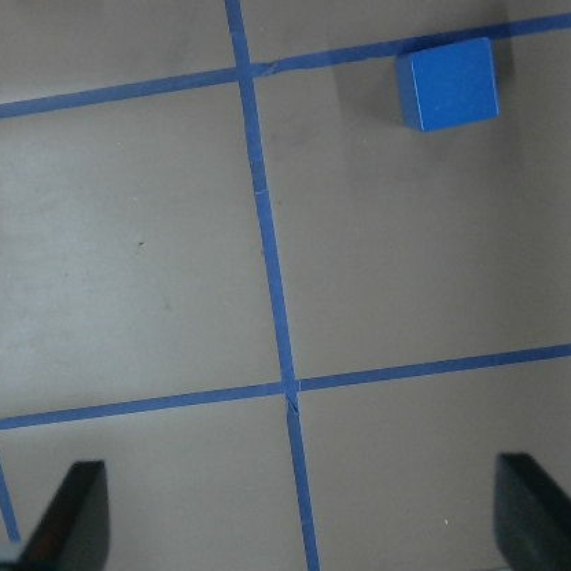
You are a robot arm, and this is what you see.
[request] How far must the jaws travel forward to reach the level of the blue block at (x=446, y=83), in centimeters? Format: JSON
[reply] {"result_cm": 24.9}
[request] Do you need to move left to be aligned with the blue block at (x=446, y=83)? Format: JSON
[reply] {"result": false}
